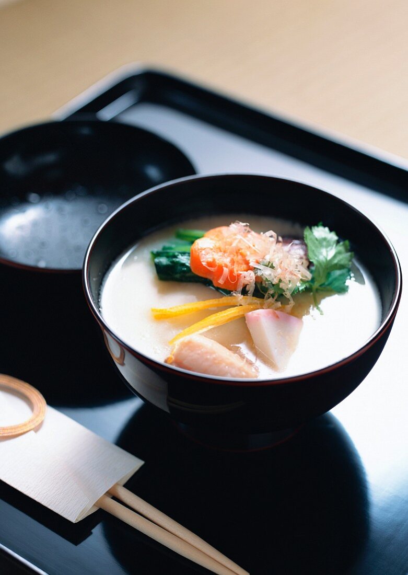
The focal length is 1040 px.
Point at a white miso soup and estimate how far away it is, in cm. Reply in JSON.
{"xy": [235, 335], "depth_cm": 41.7}
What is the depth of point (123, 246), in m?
0.469
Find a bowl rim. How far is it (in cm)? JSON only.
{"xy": [241, 381], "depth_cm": 37.1}
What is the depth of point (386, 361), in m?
0.469
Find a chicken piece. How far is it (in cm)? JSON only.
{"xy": [210, 358], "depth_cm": 38.9}
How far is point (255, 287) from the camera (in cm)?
42.9
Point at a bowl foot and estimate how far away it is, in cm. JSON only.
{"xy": [236, 438], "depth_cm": 42.2}
